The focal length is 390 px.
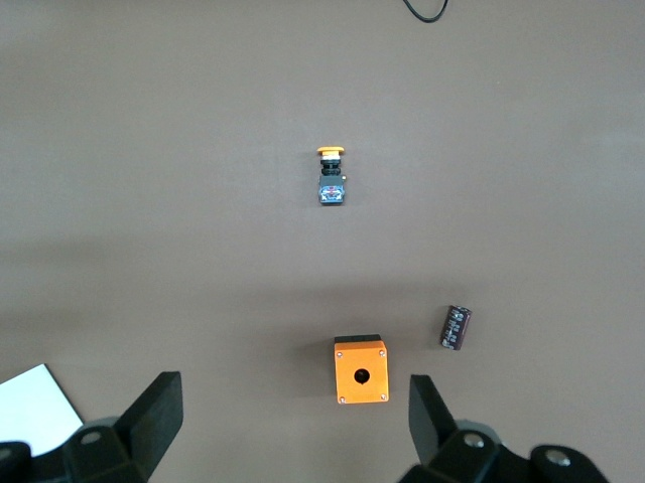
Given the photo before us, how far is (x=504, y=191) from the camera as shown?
580 millimetres

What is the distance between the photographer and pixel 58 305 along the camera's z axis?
1.981 feet

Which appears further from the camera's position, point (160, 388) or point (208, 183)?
point (208, 183)

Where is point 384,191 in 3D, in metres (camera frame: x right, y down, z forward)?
(0.089, -0.077, 0.583)

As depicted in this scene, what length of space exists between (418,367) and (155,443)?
534mm

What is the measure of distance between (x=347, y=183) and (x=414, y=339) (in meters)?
0.26

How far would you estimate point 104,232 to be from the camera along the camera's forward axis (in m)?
0.59

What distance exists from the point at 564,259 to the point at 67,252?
762mm

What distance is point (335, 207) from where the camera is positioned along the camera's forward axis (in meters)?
0.59

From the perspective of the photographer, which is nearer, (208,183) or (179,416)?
(179,416)

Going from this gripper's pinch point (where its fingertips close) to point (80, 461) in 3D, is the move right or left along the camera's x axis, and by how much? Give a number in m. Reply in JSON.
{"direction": "left", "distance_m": 0.051}

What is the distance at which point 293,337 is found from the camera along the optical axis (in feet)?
1.98

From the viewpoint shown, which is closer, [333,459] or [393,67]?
[393,67]

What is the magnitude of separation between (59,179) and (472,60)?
64.2 cm

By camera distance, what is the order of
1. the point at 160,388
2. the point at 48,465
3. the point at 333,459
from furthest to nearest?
the point at 333,459 > the point at 160,388 > the point at 48,465

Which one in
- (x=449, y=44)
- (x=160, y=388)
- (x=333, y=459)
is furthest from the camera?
(x=333, y=459)

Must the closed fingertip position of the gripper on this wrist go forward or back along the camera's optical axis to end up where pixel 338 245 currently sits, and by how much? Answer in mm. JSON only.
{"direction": "forward", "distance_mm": 427}

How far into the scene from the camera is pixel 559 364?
23.64 inches

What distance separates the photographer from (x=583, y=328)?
0.59 metres

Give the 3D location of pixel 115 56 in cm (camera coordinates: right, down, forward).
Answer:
(-31.1, -27.6, 57.2)

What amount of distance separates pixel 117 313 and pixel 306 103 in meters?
0.43

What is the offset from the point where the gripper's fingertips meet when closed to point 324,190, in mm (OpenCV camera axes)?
(9, -134, 390)

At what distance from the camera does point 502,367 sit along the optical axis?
602mm

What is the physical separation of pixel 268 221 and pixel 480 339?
1.220ft

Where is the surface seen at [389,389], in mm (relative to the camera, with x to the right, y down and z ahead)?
(101, 230, 608)

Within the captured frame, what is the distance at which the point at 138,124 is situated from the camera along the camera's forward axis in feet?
1.90

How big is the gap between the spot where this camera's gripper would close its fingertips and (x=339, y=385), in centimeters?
40.5
